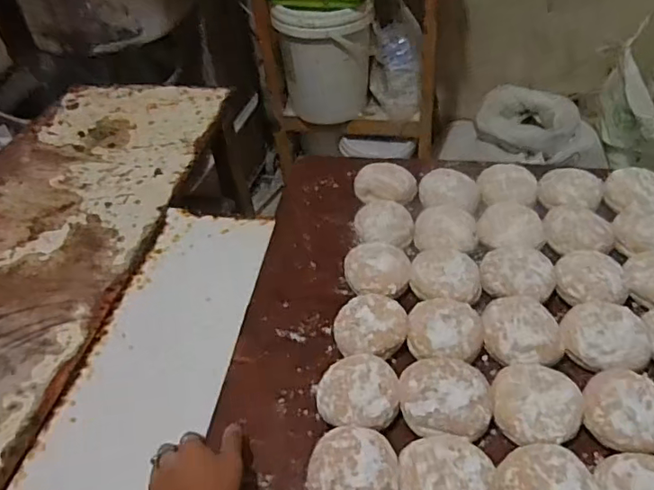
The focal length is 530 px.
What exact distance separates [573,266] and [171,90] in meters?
0.88

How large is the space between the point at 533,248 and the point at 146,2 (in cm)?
114.4

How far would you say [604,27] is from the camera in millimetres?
1712

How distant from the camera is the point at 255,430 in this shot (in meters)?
0.58

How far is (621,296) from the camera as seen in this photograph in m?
0.62

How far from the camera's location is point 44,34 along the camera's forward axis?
1341 millimetres

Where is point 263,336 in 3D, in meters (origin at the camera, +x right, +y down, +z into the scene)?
(-0.078, 0.111, 0.660)

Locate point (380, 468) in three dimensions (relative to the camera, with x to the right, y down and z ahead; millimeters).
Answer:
(49, 203, 496)

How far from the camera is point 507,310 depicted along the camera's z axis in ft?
2.00

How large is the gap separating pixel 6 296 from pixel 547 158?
1.48m

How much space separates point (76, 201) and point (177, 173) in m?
0.17

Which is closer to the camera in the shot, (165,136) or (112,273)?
(112,273)

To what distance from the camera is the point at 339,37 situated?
1.50 meters

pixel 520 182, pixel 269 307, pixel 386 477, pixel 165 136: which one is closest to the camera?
pixel 386 477

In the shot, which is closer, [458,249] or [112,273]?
[458,249]

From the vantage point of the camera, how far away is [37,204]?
0.90 metres

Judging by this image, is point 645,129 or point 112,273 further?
point 645,129

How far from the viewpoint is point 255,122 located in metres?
2.02

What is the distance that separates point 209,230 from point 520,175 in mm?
470

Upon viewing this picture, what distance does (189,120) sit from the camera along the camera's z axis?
40.64 inches

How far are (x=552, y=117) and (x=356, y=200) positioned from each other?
4.161ft

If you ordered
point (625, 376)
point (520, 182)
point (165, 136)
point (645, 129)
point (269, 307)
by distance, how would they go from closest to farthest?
1. point (625, 376)
2. point (269, 307)
3. point (520, 182)
4. point (165, 136)
5. point (645, 129)

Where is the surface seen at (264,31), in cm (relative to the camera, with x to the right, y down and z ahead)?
(-19.3, -66.1, 160.7)
